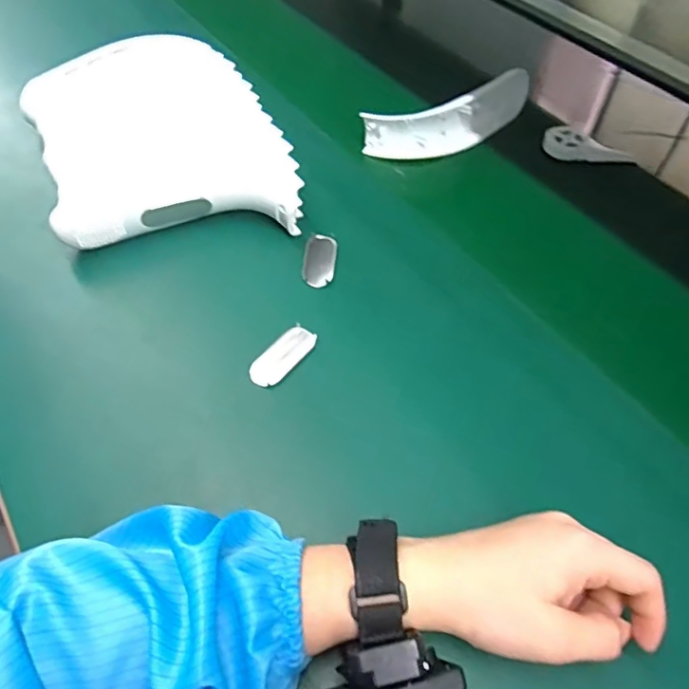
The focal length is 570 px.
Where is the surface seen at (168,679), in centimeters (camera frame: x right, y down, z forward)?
(-7.3, 13.9, 23.6)

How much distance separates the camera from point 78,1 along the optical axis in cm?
86.7

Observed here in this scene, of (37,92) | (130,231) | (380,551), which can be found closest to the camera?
(380,551)

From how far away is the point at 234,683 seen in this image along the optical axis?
10.12 inches

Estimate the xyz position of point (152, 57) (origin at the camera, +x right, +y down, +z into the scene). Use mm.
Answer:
(-200, -299, 591)

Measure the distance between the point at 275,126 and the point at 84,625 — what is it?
43.9cm

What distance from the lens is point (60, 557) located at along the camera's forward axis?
0.27 meters

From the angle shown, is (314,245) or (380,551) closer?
(380,551)

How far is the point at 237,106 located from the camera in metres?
0.55

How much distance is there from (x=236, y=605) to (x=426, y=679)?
0.305 feet

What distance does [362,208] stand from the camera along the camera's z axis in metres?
0.51

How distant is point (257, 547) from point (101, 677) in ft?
0.28

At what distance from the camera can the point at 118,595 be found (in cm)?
26.1

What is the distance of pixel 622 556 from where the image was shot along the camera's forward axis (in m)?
0.28

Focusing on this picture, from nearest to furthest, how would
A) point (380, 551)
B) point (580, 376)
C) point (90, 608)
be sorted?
point (90, 608)
point (380, 551)
point (580, 376)

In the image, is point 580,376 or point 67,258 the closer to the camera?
point 580,376

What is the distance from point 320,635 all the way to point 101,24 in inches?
36.38

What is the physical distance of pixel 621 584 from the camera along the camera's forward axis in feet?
0.90

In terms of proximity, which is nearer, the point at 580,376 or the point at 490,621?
the point at 490,621

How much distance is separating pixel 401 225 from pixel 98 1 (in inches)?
27.70

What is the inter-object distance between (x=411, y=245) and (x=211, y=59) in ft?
1.03

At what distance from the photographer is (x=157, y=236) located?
49.7 centimetres

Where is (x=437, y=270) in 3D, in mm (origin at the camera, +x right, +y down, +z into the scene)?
(79, -62, 479)
